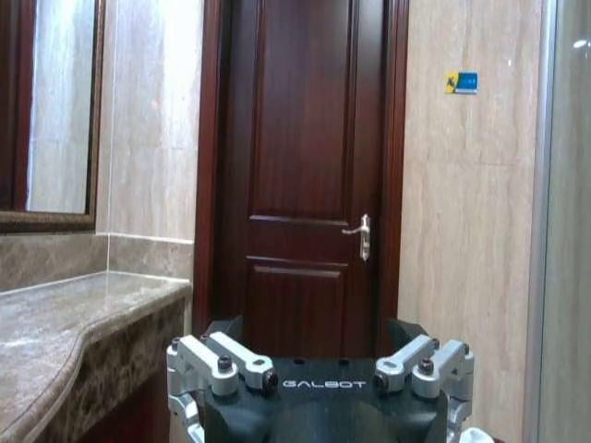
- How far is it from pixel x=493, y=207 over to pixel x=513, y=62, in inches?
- Straight line: 17.6 in.
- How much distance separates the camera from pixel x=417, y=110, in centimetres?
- That's 122.1 cm.
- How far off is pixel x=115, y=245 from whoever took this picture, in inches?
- Roughly 50.6 in.
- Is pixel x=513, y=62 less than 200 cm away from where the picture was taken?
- yes
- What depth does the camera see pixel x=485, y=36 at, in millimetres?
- Around 1209 mm.
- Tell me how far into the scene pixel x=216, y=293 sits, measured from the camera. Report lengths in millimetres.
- It's 1314 mm away.
